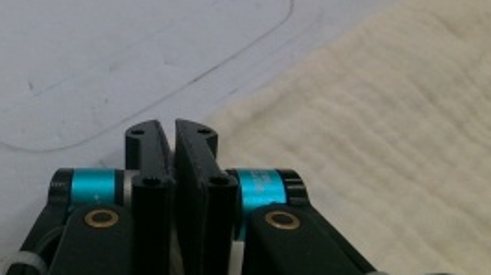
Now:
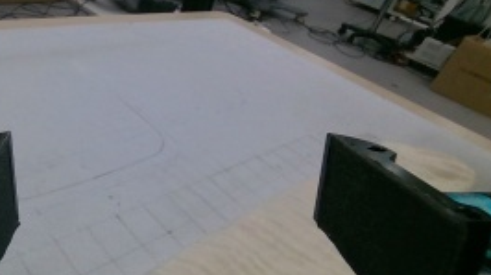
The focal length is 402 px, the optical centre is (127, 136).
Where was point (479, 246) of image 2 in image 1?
on the gripper
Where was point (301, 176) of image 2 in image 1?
out of view
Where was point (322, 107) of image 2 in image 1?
out of view
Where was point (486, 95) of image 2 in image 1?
out of view
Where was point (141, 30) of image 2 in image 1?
out of view
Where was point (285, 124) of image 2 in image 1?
out of view
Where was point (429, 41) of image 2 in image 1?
out of view
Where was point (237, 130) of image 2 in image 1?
out of view
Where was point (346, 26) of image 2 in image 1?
out of view
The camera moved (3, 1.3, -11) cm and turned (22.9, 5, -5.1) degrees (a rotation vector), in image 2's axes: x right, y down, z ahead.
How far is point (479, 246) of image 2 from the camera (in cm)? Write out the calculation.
Match in image 1: it moves with the camera, so can't triangulate
Depth by eye ≈ 6.1 cm
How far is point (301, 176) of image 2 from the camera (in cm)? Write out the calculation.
Match in image 1: out of view, so can't triangulate
Depth by eye ≈ 30.0 cm
